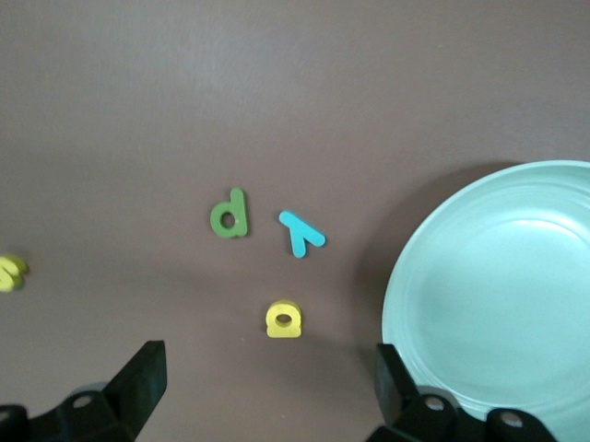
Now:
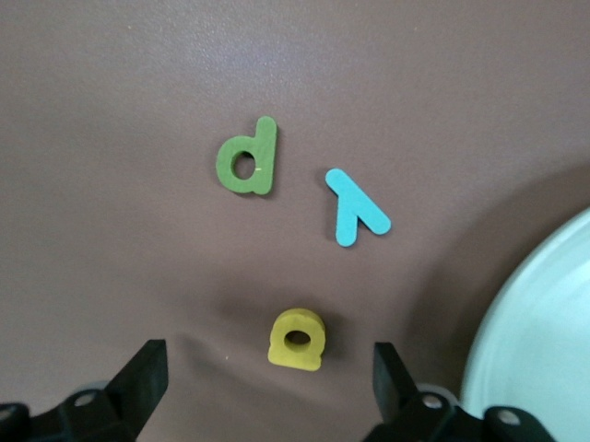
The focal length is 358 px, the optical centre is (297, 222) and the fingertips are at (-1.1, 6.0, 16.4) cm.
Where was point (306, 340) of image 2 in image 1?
[289, 319]
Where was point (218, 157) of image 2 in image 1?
[211, 219]
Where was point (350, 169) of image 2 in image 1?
[294, 209]
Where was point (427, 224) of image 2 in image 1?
[349, 233]
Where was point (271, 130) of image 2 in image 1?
[240, 196]
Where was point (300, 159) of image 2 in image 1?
[261, 209]
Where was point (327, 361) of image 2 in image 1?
[305, 329]
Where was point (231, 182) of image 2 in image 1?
[222, 232]
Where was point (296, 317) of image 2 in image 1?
[279, 306]
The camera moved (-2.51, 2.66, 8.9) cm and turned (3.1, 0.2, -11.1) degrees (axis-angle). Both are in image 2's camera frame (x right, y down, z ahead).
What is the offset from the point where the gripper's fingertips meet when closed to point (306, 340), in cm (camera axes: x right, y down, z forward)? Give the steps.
Match in image 1: (289, 319)
Lens distortion: small
Without the rotation = (289, 319) rotated by (-3.1, -0.2, 11.1) degrees = (267, 336)
Disparity in x = 267 − 306 = -39 px
Pixels from centre = 267 − 297 = -30 px
Depth = (focal length × move right − pixels from centre × move ahead) / disparity = (358 × (-2.51) − (-30) × 8.9) / (-39) = (-898.58 − (-267)) / (-39) = -631.58 / (-39) = 16.2 cm
Right of the camera = (x − centre x) × depth / focal length = (306 − 297) × 16.2 / 358 = 0.4 cm
Down from the camera = (y − centre y) × depth / focal length = (340 − 222) × 16.2 / 358 = 5.3 cm
From the fingertips = (right, down, depth) − fingertips = (0.4, 5.3, 16.2) − (-1.1, 6.0, 16.4) = (1.5, -0.7, -0.2) cm
Would closing now pinch that exact spot? yes
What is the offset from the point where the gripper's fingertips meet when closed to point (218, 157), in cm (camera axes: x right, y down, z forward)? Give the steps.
Match in image 1: (211, 219)
Lens distortion: small
Without the rotation = (211, 219) rotated by (-3.1, -0.2, 11.1) degrees = (210, 222)
Disparity in y = 222 − 157 = 65 px
Pixels from centre = 222 − 222 = 0 px
Depth = (focal length × move down − pixels from centre × move ahead) / disparity = (358 × 2.66 − 0 × 8.9) / 65 = (952.28 − 0) / 65 = 952.28 / 65 = 14.7 cm
Right of the camera = (x − centre x) × depth / focal length = (218 − 297) × 14.7 / 358 = -3.2 cm
Down from the camera = (y − centre y) × depth / focal length = (157 − 222) × 14.7 / 358 = -2.7 cm
From the fingertips = (right, down, depth) − fingertips = (-3.2, -2.7, 14.7) − (-1.1, 6.0, 16.4) = (-2.1, -8.7, -1.7) cm
Would closing now pinch that exact spot? no
